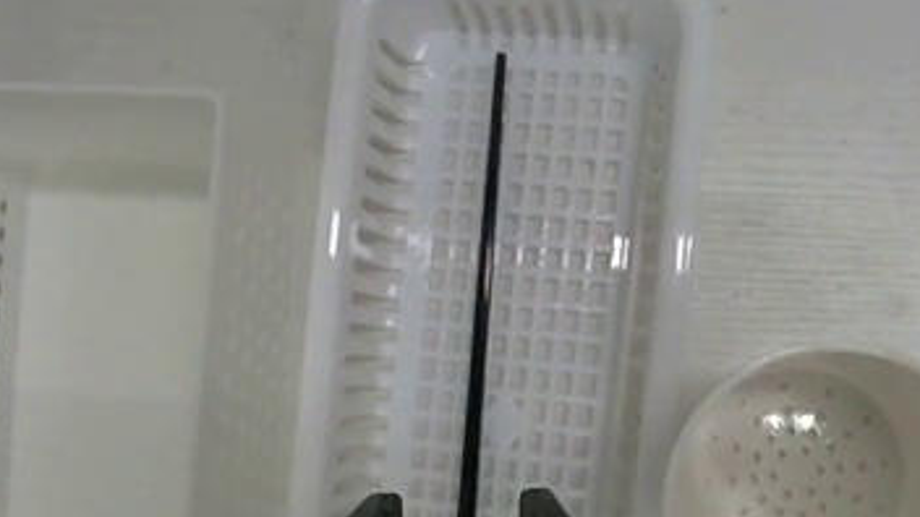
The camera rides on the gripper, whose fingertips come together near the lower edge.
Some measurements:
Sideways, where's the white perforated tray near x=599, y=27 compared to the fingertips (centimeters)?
3.7 to the right
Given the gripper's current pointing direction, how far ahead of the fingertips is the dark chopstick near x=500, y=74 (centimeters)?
19.6
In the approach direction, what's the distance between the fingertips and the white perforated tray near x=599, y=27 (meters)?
0.199
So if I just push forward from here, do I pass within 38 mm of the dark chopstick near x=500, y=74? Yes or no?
no
